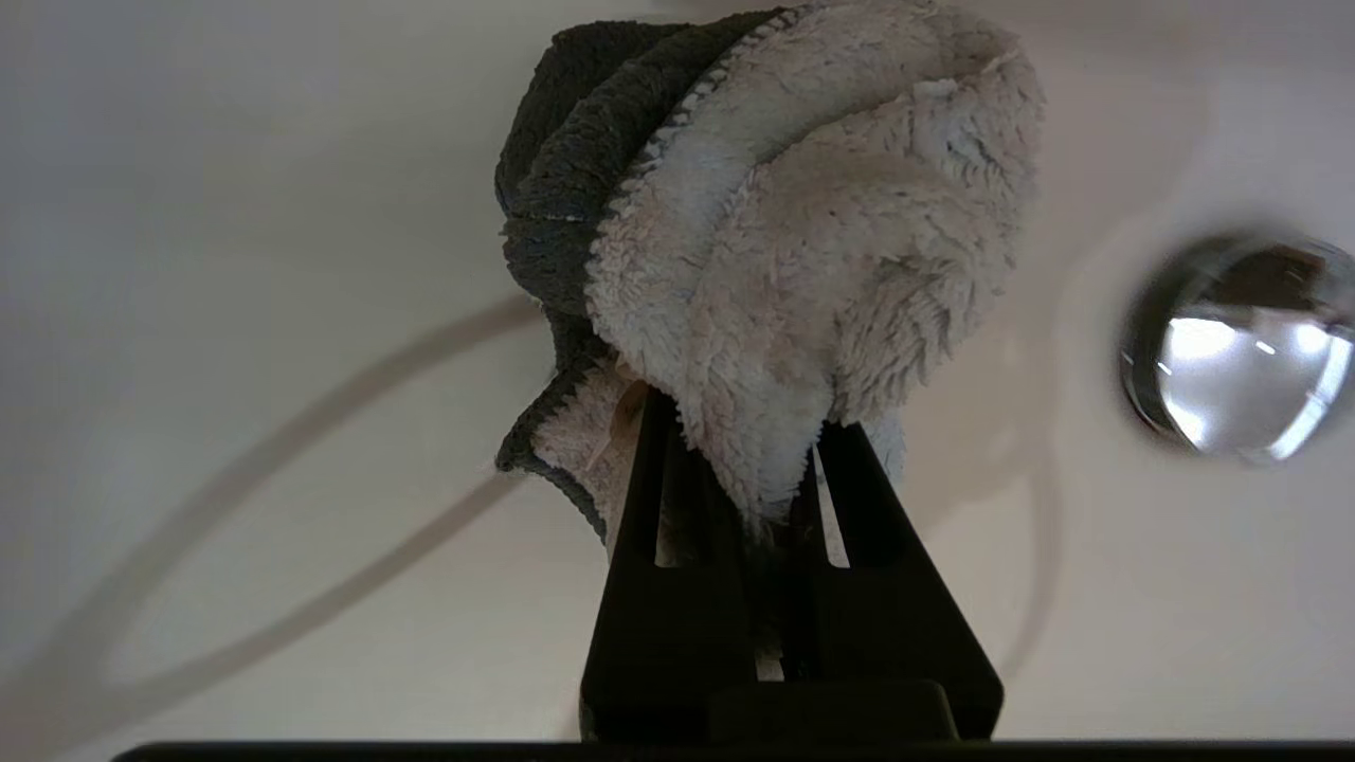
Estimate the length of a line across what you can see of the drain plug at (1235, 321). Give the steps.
True span ≈ 7.4 cm
Endpoints: (1235, 228), (1235, 458)
Span in the image = 458 - 228 = 230 px
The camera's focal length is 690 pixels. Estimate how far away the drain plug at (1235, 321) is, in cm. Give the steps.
Distance from the camera = focal length · true span / span in the image = 690 · 7.4 / 230 = 22.2 cm
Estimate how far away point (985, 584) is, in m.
0.226
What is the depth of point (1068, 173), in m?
0.202
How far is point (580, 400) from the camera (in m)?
0.124
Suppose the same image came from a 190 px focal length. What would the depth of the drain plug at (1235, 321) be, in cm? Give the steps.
Distance from the camera = focal length · true span / span in the image = 190 · 7.4 / 230 = 6.1 cm
